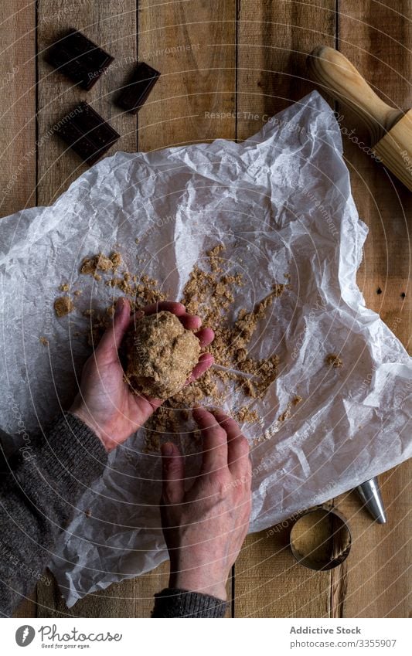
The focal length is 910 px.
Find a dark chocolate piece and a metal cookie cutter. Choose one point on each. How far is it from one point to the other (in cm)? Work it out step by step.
Dark chocolate piece: pixel (79, 59), depth ≈ 100.5 cm
Metal cookie cutter: pixel (321, 538), depth ≈ 101.5 cm
Gap in the image plane ≈ 59.8 cm
Depth gap = 101.5 − 100.5 = 1.0 cm
Distance = √(gap in the image plane² + depth gap²) = √(59.8² + 1.0²) = 59.8 cm
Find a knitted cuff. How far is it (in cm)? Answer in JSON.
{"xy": [66, 457], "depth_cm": 96.7}
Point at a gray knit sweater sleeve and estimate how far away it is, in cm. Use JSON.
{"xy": [187, 604], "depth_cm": 95.8}
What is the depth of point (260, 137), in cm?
100.1
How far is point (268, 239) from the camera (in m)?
1.019
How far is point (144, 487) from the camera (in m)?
1.008
